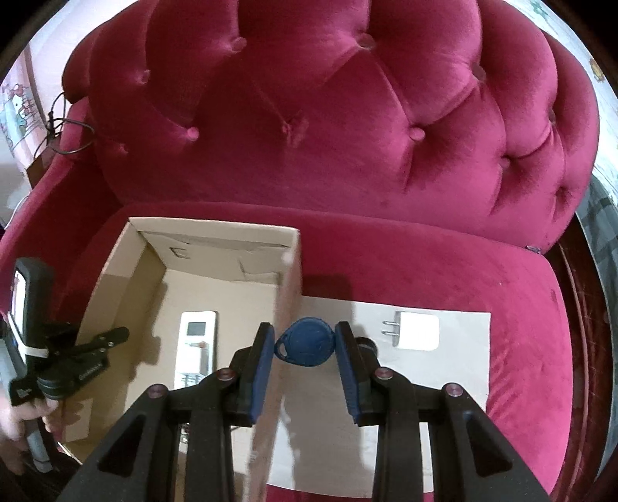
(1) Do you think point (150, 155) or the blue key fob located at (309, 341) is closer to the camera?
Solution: The blue key fob located at (309, 341).
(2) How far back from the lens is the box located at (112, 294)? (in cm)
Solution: 20.5cm.
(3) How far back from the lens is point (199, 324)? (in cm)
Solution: 26.5cm.
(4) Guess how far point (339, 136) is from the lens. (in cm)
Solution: 29.1cm.
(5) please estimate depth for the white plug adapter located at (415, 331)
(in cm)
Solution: 24.3cm.
